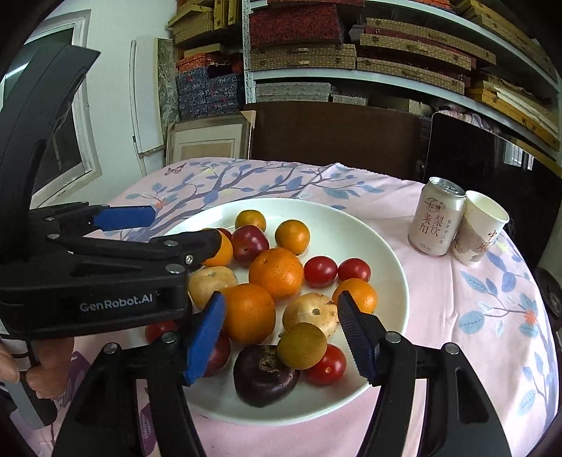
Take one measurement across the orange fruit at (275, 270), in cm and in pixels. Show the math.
Real span ≈ 4.4 cm
Edges: (256, 257), (300, 288)
Apparent span = √((300 - 256)² + (288 - 257)²) = 54 px
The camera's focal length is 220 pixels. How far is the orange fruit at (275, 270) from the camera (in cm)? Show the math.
Depth = focal length · real span / apparent span = 220 · 4.4 / 54 = 17.9 cm
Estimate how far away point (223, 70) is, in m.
1.077
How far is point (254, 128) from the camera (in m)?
1.025
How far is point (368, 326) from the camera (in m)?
0.085
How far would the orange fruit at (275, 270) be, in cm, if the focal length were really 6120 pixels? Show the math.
Depth = focal length · real span / apparent span = 6120 · 4.4 / 54 = 498.7 cm
